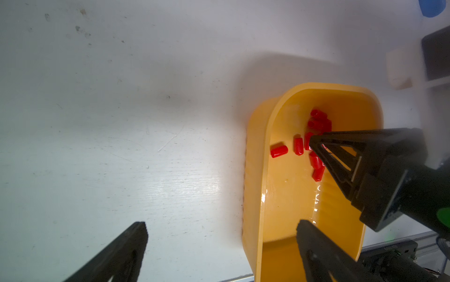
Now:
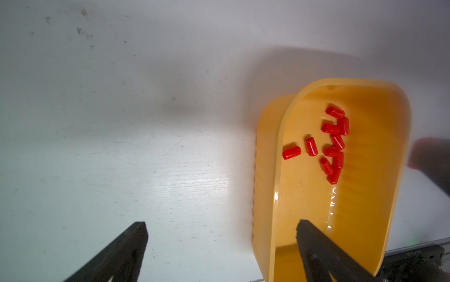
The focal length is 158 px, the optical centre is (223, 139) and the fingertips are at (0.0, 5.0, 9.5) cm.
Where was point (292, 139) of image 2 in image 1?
[280, 138]
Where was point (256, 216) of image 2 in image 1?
[246, 211]
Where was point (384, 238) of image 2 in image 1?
[361, 233]
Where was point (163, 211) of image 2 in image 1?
[156, 206]
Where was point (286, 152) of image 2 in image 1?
[274, 150]
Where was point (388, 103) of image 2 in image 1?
[363, 107]
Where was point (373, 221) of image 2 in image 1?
[352, 216]
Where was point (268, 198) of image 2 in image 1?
[257, 194]
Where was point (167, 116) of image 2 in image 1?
[162, 114]
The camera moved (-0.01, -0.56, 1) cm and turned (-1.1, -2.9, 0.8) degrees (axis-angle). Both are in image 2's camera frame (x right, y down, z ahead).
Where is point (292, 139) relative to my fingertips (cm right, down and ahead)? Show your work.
Same point in image 1: (280, 138)
Lens distortion: small
Corrected for the turn = (280, 138) rotated by (1.1, 2.9, -0.8) degrees = (289, 134)
Shift in y = 134 - 139 = -5 px, too small to triangulate
Depth ~ 20.8 cm
Right of the camera = (x - centre x) * depth / focal length = (292 - 223) * 20.8 / 158 = 9.1 cm
Down from the camera = (y - centre y) * depth / focal length = (139 - 139) * 20.8 / 158 = 0.0 cm
Offset = (right, down, depth) - fingertips = (9.1, 0.0, 20.8) - (0.0, 5.0, 9.5) = (9.1, -5.0, 11.3) cm
Between the fingers? no
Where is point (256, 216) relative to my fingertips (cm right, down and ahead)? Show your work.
Same point in image 1: (246, 211)
Lens distortion: small
Corrected for the turn = (246, 211) rotated by (1.1, 2.9, -0.8) degrees = (255, 208)
Shift in y = 208 - 216 = -8 px, too small to triangulate
Depth ~ 20.0 cm
Right of the camera ~ 4.2 cm
Down from the camera ~ 9.1 cm
Offset = (right, down, depth) - fingertips = (4.2, 9.1, 20.0) - (0.0, 5.0, 9.5) = (4.2, 4.1, 10.5) cm
Between the fingers? no
